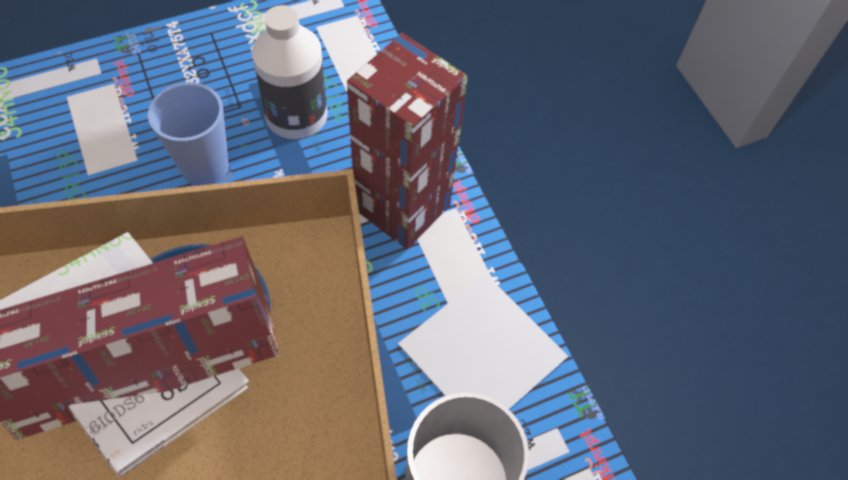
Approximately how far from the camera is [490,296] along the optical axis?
2.499 ft

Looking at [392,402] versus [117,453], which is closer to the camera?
[117,453]

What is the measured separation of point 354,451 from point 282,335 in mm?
125

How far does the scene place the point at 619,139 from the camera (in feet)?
6.617

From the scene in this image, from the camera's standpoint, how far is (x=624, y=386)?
1704 mm

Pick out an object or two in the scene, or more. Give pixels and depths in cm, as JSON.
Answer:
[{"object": "tile", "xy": [483, 346], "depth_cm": 73.7}, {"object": "bottle", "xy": [290, 75], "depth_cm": 75.8}]

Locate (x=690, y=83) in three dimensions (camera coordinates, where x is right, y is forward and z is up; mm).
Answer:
(689, 2103, 405)

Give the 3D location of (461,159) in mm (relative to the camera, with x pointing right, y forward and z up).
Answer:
(39, 839, 83)

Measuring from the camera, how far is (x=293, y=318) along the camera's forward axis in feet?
2.435

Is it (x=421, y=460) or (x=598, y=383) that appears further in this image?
(x=598, y=383)

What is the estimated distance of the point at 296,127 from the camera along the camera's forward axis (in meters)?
0.827

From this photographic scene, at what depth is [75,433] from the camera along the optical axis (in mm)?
683

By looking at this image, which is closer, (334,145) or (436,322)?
(436,322)

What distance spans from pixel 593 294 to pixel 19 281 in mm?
1298

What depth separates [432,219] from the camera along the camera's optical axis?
2.590ft

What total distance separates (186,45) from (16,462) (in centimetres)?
46.5

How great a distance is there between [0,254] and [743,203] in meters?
1.656

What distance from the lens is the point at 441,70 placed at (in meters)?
0.640
